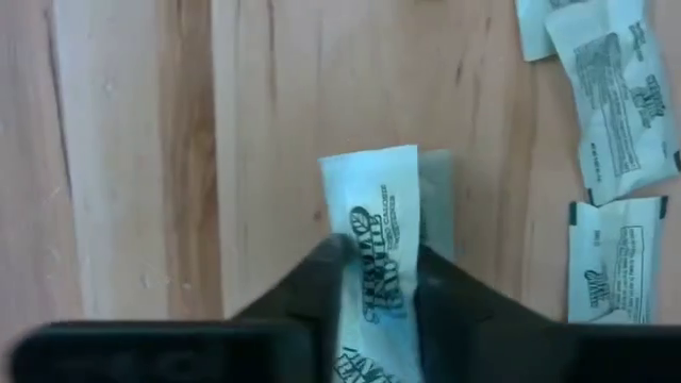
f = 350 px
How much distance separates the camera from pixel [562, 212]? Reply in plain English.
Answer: The camera sees pixel [562, 212] at a depth of 105 millimetres.
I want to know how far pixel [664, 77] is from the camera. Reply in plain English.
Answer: The camera is separated from pixel [664, 77] by 98 millimetres.
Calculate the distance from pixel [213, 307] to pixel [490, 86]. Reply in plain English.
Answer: The actual distance between pixel [213, 307] and pixel [490, 86] is close to 106 millimetres.
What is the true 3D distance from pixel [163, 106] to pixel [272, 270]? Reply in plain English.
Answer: A straight line from pixel [163, 106] to pixel [272, 270] would be 57 millimetres long.
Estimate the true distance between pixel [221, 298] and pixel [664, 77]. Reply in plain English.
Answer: The real-world distance between pixel [221, 298] and pixel [664, 77] is approximately 145 millimetres.
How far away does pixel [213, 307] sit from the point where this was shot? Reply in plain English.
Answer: As far as I can tell, pixel [213, 307] is 106 millimetres from the camera.
